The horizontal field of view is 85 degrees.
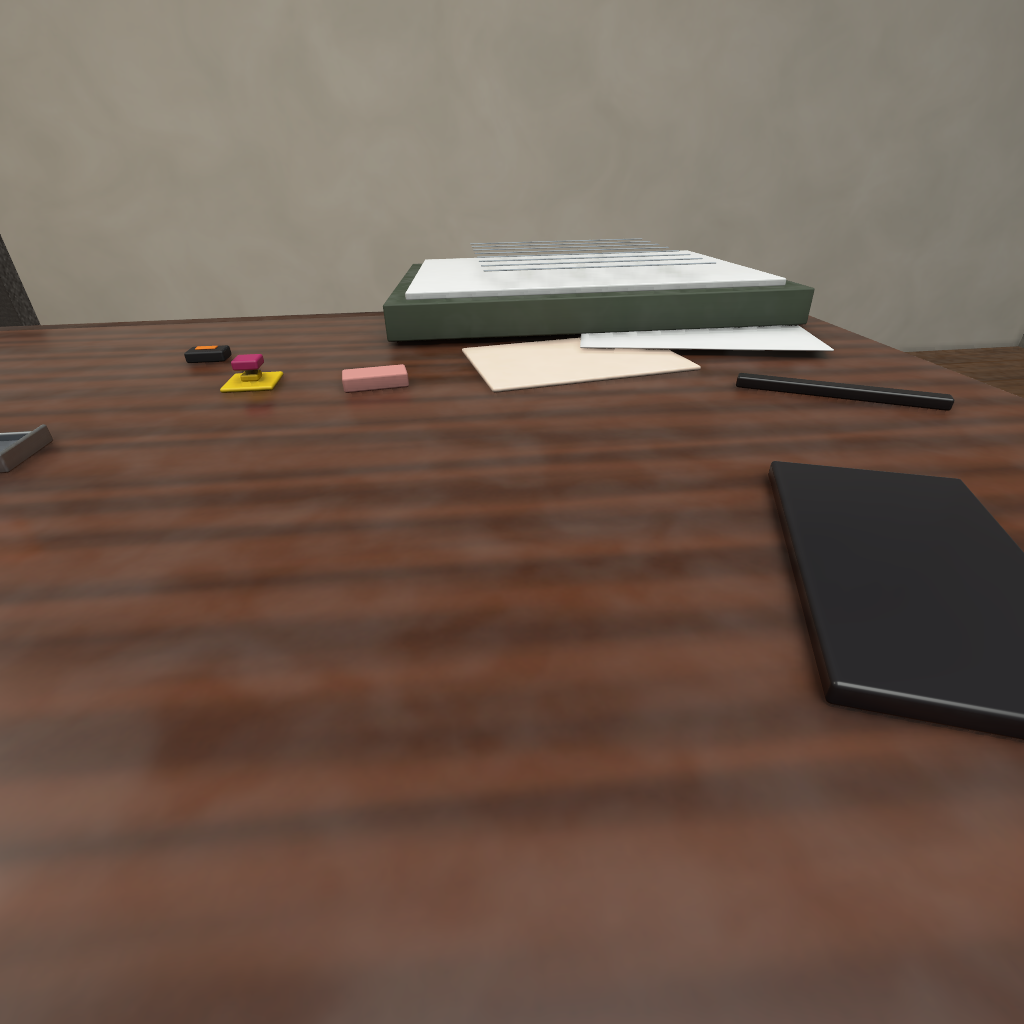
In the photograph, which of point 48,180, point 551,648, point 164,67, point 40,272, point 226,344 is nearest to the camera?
point 551,648

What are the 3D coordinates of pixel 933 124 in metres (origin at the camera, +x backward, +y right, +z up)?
(-2.565, 1.937, 1.781)

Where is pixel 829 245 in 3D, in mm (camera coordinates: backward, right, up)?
(-2790, 1587, 1332)

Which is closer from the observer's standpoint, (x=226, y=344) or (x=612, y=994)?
(x=612, y=994)

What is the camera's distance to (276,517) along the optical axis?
0.278m

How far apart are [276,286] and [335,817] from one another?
9.458ft

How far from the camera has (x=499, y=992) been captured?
116 mm

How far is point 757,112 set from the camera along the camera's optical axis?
245.7 cm

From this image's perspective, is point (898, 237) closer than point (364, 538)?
No

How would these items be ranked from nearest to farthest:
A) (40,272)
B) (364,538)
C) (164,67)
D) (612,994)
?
1. (612,994)
2. (364,538)
3. (164,67)
4. (40,272)

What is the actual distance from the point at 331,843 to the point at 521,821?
0.161ft

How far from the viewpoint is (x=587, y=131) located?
7.934 ft

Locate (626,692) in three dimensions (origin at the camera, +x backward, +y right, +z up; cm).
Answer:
(-18.2, 3.7, -5.9)

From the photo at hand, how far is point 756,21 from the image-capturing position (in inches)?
90.18

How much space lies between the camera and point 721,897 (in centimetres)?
13.1

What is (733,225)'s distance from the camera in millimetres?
2687

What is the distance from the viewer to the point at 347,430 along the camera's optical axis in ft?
1.214

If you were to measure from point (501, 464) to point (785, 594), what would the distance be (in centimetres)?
16.5

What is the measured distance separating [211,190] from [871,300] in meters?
3.248

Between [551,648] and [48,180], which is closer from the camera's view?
[551,648]

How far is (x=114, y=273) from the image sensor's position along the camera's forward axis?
2.483 metres

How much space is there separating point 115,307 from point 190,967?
10.389 feet

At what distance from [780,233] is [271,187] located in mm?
2368
